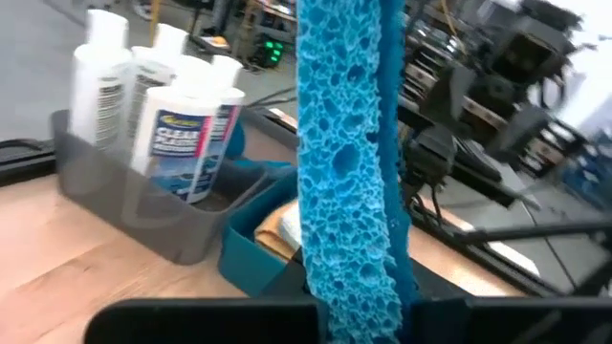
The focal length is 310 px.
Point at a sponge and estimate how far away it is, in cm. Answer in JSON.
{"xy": [347, 149], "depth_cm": 6.2}
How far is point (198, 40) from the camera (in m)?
3.95
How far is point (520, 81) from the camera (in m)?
0.30
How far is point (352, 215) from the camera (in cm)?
6.2
